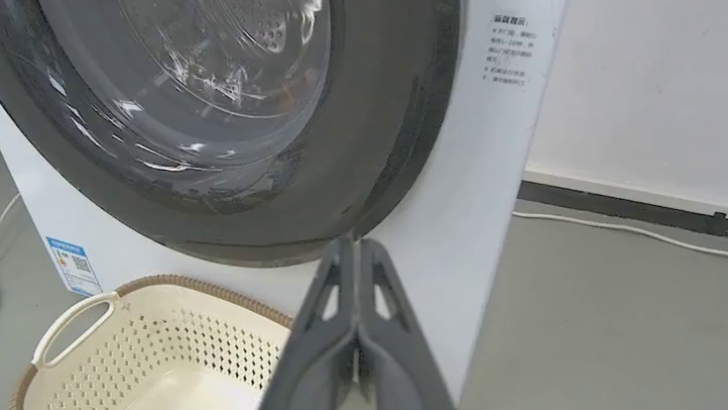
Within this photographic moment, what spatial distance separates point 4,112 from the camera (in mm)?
555

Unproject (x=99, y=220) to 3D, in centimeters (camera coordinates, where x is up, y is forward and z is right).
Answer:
(-2.0, 61.2, -33.8)

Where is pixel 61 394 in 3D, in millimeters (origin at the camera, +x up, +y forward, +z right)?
(-211, 522, -339)

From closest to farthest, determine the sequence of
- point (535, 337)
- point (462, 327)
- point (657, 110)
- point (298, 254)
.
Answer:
point (298, 254) < point (462, 327) < point (535, 337) < point (657, 110)

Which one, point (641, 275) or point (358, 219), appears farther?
point (641, 275)

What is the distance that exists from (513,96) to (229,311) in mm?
415

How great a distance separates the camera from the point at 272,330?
57.5cm

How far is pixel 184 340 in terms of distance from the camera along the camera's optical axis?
0.647m

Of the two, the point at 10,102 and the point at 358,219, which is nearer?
the point at 358,219

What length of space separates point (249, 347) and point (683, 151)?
0.793 m

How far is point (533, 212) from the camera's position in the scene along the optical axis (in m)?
0.982

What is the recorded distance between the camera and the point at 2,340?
0.697 metres

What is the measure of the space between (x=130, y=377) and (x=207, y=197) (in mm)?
314

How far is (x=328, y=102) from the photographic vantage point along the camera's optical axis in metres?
0.380

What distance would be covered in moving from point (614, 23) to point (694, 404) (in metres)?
0.574

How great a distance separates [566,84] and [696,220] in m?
0.358

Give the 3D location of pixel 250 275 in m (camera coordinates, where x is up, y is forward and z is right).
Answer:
(-0.083, 0.576, -0.136)

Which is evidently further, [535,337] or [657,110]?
[657,110]

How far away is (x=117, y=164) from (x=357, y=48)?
0.298 meters

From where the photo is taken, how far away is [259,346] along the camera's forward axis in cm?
60.0

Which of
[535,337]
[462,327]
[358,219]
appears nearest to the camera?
[358,219]

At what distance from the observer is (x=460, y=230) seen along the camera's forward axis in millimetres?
445

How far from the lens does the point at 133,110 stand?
0.515 m
